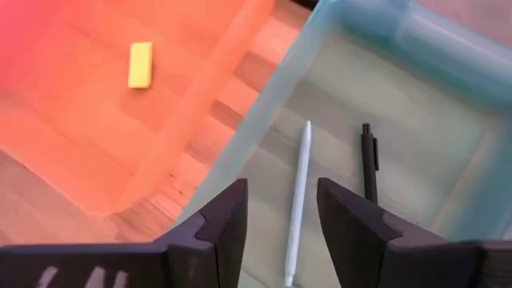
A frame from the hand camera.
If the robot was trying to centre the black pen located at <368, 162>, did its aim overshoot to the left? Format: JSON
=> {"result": "yes"}
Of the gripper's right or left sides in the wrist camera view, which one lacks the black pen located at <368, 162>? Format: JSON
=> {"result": "left"}
